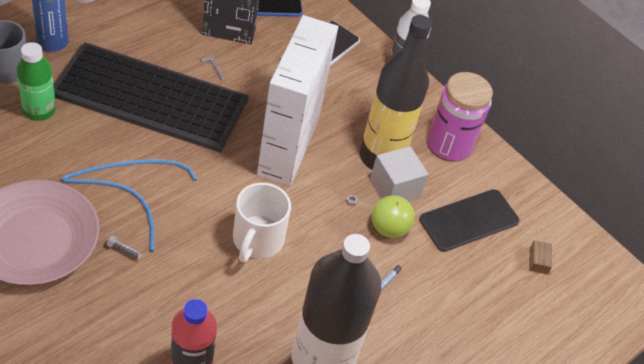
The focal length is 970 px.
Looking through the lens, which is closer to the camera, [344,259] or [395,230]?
[344,259]

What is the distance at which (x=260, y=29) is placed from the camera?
1.76 metres

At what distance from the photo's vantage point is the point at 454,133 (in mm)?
1571

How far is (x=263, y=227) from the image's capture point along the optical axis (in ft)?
4.57

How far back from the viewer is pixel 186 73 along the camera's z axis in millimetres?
1669

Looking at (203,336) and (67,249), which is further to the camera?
(67,249)

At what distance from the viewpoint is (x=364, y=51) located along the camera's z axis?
1.77 metres

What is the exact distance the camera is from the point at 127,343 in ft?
4.38

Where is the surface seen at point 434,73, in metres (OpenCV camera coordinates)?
(0.239, -0.231, 2.059)

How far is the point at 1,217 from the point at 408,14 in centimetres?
73.4

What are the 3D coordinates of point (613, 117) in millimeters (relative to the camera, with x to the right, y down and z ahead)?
(519, -116, 1723)

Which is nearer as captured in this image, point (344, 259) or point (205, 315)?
point (344, 259)

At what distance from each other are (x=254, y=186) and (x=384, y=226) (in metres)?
0.21

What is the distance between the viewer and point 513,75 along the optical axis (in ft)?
6.14

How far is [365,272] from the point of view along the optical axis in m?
1.13

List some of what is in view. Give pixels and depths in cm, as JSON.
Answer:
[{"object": "bottle", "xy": [36, 83], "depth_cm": 149.2}, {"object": "block", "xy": [541, 257], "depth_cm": 150.1}]

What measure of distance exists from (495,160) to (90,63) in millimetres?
705

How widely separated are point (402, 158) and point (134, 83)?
0.47m
